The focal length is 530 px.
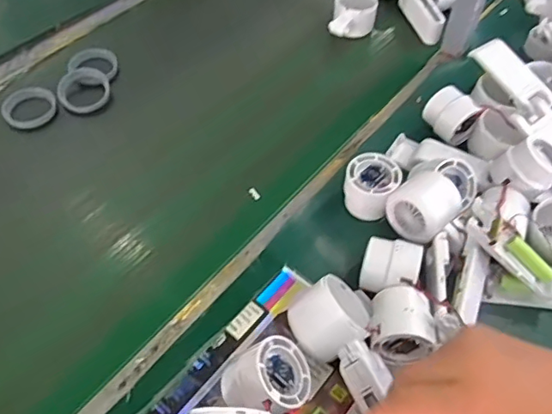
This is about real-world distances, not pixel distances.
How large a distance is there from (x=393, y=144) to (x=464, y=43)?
20.8cm

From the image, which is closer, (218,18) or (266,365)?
(266,365)

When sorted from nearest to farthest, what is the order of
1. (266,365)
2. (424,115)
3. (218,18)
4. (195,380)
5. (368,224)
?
(266,365) → (195,380) → (368,224) → (424,115) → (218,18)

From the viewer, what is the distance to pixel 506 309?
0.48 m

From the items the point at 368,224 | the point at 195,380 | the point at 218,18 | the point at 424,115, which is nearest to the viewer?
the point at 195,380

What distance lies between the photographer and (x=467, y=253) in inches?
18.26

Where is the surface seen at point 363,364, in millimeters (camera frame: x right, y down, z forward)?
(67, 120, 403)

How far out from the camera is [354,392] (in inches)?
15.93

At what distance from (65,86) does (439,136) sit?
1.514 ft

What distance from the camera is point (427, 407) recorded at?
0.28 meters

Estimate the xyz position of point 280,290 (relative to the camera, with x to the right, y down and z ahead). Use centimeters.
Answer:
(0.4, 7.7, 48.8)

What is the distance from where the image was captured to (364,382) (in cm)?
40.0

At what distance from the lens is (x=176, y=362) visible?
454 mm

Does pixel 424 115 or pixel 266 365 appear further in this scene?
pixel 424 115

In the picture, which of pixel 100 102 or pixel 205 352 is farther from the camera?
pixel 100 102

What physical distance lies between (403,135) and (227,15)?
0.33 meters

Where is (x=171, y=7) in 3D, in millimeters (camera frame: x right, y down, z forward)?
(-152, -290, 758)

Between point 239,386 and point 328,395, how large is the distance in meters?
0.09

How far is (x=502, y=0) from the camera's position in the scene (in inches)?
32.02

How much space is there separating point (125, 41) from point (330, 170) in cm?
34.6

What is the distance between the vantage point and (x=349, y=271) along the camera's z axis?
511 mm

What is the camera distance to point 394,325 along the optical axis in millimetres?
427

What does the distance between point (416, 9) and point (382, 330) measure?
0.51 metres
